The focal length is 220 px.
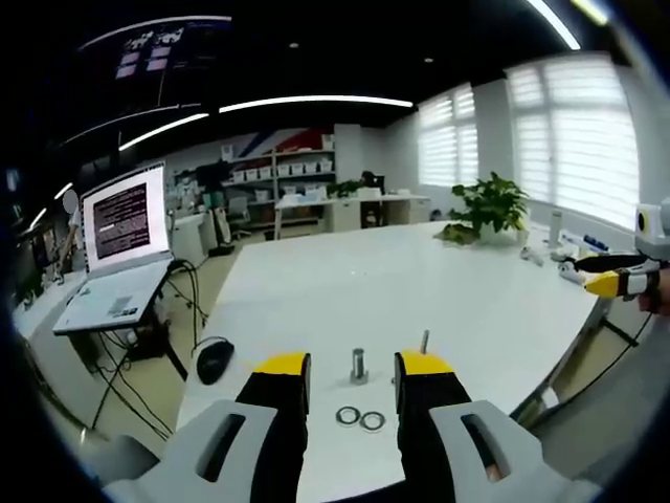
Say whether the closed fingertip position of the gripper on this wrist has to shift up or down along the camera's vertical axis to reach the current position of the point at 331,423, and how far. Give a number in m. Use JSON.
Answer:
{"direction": "down", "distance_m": 0.192}

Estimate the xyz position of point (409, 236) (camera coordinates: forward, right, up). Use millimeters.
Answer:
(1144, 325, 102)

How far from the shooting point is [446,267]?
2.438ft

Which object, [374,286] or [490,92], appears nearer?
[374,286]

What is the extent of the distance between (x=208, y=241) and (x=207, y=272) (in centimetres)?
91.8

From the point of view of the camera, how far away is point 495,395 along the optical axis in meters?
0.25

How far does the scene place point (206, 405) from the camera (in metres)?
0.25

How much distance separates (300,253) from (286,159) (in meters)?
4.63

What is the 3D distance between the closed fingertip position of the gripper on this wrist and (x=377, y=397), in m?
0.25

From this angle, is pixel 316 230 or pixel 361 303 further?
pixel 316 230

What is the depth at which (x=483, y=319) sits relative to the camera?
44.4cm

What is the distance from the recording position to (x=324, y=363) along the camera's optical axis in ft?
1.23

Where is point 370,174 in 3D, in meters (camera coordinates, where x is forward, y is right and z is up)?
(4.068, 0.412, 1.562)

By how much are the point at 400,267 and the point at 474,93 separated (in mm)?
3237

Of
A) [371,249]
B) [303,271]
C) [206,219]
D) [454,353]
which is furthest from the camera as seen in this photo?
[206,219]

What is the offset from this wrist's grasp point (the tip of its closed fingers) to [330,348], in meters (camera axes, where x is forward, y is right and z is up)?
(0.286, -0.034, -0.133)

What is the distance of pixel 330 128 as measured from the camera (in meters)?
4.89

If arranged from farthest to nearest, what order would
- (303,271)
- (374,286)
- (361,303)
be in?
(303,271)
(374,286)
(361,303)

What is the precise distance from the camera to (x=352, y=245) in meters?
1.04

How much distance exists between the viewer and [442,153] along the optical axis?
130.76 inches

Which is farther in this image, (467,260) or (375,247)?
(375,247)

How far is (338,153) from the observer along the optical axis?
16.452ft

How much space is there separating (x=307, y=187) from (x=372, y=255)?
4.58m

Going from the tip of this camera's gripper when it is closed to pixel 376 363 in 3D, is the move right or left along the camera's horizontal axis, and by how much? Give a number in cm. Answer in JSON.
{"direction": "right", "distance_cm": 5.3}

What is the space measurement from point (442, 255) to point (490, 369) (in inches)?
24.05

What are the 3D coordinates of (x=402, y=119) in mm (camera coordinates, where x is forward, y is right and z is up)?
(4322, 1242, 3125)

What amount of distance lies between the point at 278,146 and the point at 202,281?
3.73m
